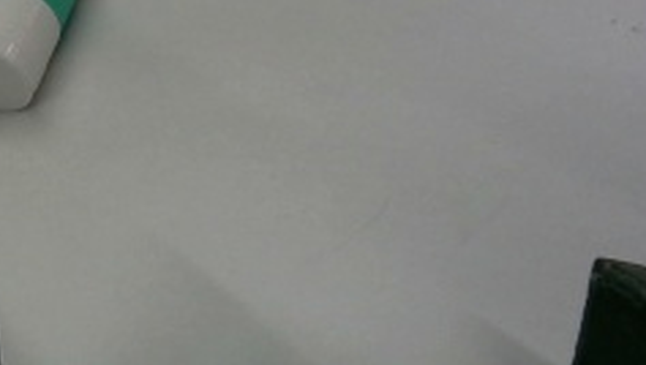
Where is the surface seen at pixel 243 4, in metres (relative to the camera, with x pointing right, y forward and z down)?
(-0.025, 0.184, -0.054)

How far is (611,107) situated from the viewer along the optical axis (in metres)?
0.152

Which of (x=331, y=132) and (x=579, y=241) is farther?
(x=331, y=132)

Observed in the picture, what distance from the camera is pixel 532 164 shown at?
144mm

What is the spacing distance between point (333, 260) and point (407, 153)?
0.033m

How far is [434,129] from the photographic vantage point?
0.497 ft

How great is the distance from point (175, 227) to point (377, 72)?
68mm

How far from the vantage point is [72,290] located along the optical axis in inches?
5.10

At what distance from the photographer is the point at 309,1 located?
0.600 ft

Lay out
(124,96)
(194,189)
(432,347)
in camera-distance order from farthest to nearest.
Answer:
(124,96), (194,189), (432,347)

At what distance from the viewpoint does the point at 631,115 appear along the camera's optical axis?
0.150 m

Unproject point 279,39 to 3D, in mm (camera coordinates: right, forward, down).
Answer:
(-13, 174, -41)

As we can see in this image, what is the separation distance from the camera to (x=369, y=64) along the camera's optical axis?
0.545 feet

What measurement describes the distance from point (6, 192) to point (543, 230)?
131 mm

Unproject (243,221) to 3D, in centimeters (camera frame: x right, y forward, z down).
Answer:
(-1.9, 13.8, 0.9)

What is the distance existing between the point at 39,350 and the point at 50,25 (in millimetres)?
95

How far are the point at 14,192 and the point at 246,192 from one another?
6.3 cm

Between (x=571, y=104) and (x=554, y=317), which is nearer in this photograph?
(x=554, y=317)

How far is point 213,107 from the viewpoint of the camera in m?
0.160

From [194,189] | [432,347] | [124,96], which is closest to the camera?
[432,347]

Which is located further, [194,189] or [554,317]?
[194,189]

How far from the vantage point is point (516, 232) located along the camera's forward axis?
134mm

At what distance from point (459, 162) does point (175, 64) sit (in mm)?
84
